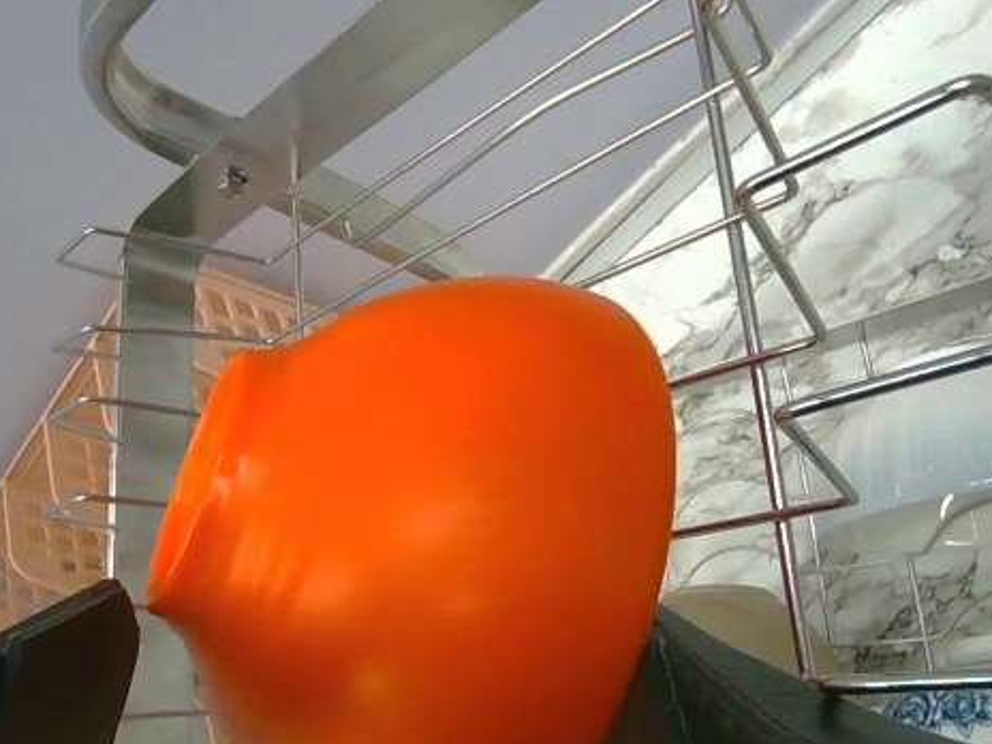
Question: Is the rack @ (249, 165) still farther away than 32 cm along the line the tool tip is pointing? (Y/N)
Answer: N

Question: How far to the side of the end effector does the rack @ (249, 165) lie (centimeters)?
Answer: 3.5 left

